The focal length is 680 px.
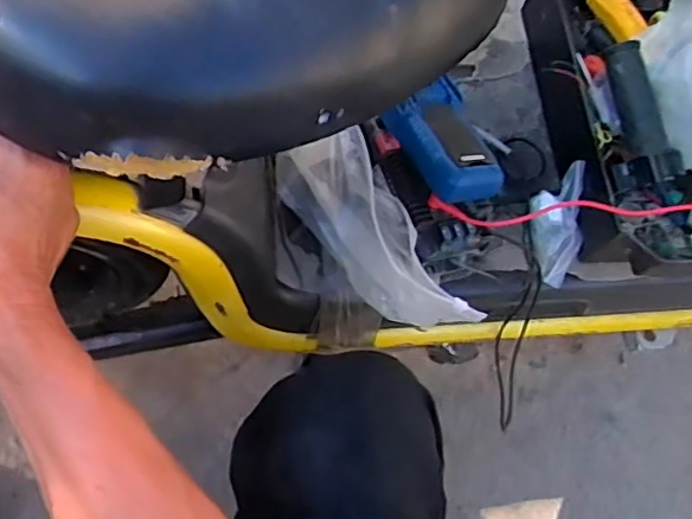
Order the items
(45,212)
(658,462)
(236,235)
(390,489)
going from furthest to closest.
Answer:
(658,462), (236,235), (390,489), (45,212)

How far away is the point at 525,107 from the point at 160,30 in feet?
1.574

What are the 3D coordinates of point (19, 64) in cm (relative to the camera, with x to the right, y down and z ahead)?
(-14.9, -8.9, 29.8)

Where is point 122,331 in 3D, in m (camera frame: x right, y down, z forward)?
(-0.242, 0.078, 0.722)

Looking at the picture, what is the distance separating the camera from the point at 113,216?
17.34 inches

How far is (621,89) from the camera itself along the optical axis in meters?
0.642

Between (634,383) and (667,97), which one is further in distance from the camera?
(634,383)

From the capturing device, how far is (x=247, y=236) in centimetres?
52.4

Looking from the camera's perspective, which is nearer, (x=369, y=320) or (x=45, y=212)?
(x=45, y=212)

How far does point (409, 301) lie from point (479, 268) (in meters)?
0.108

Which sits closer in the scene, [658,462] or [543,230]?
[543,230]

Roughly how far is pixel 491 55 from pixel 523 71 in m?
0.037

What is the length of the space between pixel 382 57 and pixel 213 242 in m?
0.207

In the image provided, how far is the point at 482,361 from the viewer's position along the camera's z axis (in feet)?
3.187

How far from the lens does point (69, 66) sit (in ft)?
0.992

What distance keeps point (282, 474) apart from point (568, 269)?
0.336 m

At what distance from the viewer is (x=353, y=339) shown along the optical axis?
68.7 centimetres

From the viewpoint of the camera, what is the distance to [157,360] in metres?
0.960

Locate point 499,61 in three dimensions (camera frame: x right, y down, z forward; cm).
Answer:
(15.7, -20.5, 71.9)

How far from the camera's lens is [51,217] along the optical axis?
0.373m

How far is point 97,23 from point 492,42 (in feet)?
1.697

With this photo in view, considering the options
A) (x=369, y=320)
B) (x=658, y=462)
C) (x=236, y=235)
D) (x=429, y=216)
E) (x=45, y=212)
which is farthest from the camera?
(x=658, y=462)

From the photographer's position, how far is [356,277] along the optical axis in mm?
614
